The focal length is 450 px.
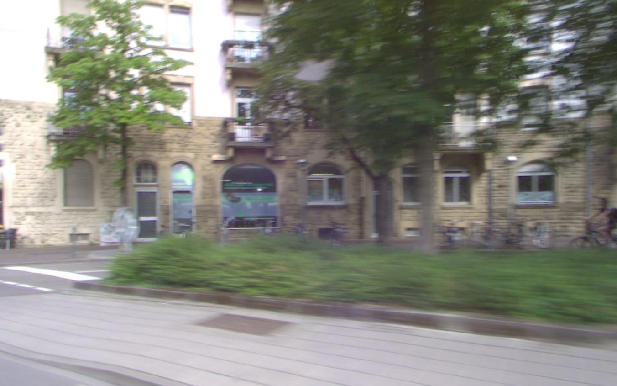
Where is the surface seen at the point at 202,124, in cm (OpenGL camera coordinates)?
(-502, 310, -2140)

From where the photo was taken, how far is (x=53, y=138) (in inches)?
725

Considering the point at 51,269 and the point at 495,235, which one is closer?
the point at 51,269

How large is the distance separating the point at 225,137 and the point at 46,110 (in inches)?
302

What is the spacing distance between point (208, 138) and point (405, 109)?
15.9 metres

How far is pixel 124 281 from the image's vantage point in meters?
8.34

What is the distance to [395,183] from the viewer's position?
2246 cm

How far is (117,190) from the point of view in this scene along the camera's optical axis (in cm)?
2006

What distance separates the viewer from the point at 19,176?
1857 centimetres

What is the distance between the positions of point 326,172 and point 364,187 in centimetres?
505

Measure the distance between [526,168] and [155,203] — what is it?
1794cm

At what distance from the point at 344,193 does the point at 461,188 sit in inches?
241

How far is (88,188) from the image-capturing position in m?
19.8

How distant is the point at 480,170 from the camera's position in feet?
73.9

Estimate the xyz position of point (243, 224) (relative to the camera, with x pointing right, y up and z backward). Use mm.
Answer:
(-3886, -1779, -26574)

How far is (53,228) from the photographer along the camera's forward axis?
1894 cm

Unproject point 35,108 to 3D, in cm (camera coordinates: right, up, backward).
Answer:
(-1154, 339, -1896)

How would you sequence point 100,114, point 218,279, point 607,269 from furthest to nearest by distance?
point 100,114
point 218,279
point 607,269

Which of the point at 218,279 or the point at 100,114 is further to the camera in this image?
the point at 100,114

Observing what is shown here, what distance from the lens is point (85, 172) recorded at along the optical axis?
19.8 metres

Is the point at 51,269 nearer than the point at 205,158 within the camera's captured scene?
Yes

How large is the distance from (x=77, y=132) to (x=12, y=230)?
4.66 m

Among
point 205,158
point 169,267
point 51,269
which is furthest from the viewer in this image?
point 205,158
